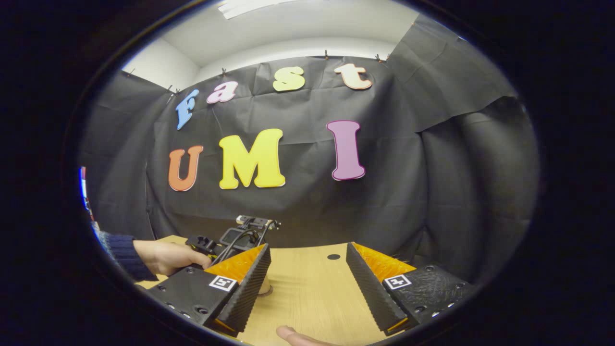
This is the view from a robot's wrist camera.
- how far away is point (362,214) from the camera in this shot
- About 26.4 inches from the camera.
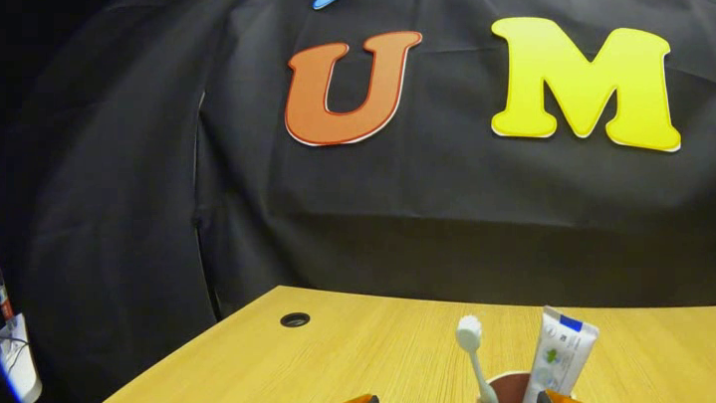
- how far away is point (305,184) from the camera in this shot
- About 26.2 inches from the camera.
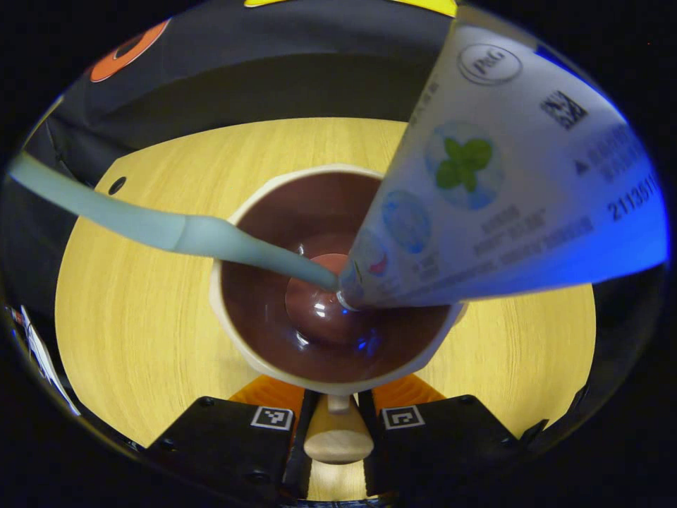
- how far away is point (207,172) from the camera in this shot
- About 10.6 inches from the camera.
